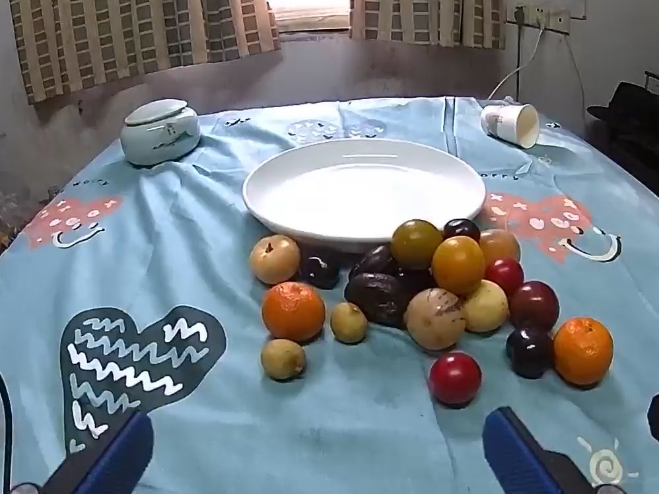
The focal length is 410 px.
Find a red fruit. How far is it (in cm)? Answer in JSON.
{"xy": [454, 380], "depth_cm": 22.6}
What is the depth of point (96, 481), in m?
0.072
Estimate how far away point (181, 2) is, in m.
0.833
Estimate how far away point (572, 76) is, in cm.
105.9
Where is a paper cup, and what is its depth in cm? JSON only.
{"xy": [516, 123], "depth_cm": 52.3}
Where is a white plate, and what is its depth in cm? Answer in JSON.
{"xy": [348, 195], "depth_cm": 44.1}
